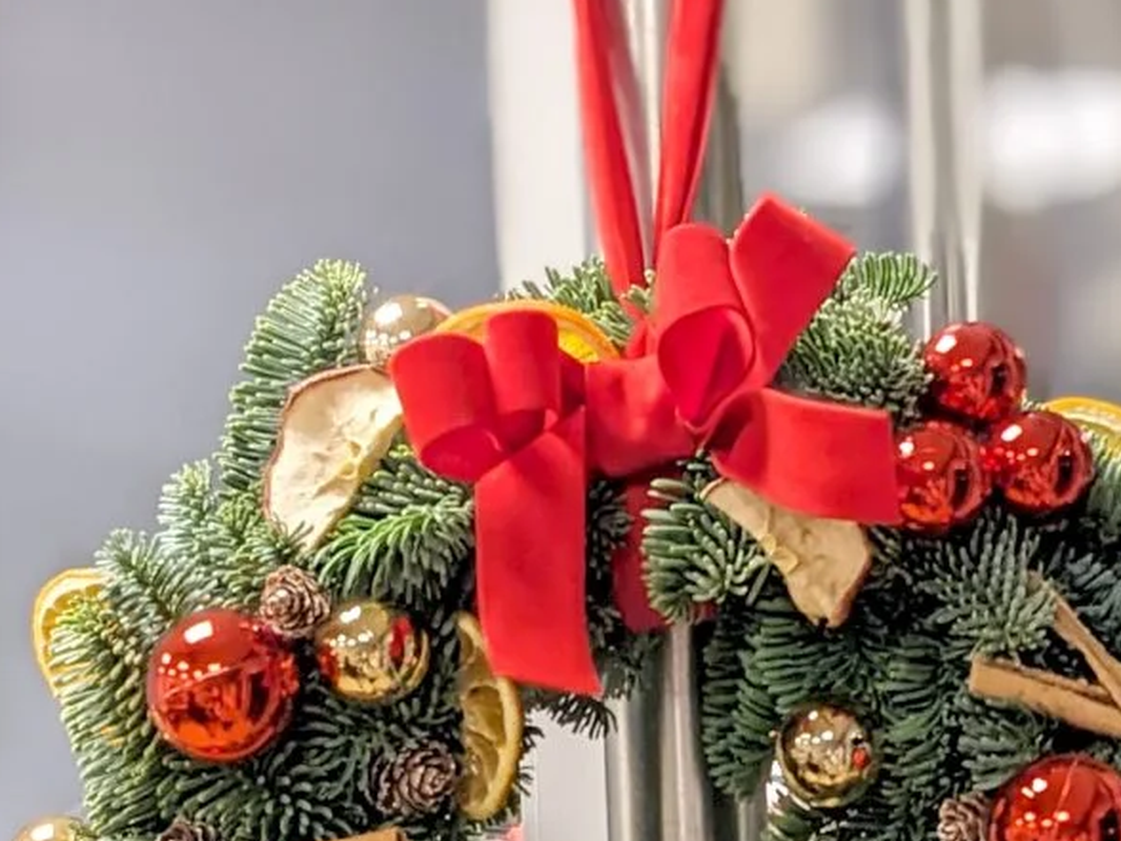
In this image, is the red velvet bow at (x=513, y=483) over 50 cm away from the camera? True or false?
True.
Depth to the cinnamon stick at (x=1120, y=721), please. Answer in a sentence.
Relative to the camera, the cinnamon stick at (x=1120, y=721) sits at a depth of 71.9 cm.
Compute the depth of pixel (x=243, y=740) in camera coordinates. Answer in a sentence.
Seen from the camera, pixel (x=243, y=740) lies at a depth of 71.8 cm.
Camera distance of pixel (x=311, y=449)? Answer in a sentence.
The z-distance from the camera to pixel (x=311, y=449) is 74.4 cm.
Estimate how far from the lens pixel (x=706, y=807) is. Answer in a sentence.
The distance between the camera and pixel (x=706, y=807) comes out to 77.8 cm.
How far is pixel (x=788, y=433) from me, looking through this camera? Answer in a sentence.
From the viewpoint of this photo, pixel (x=788, y=433) is 70.7 cm away.
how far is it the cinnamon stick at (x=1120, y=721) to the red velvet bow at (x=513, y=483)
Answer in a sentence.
A straight line from the cinnamon stick at (x=1120, y=721) to the red velvet bow at (x=513, y=483) would be 15.7 cm long.
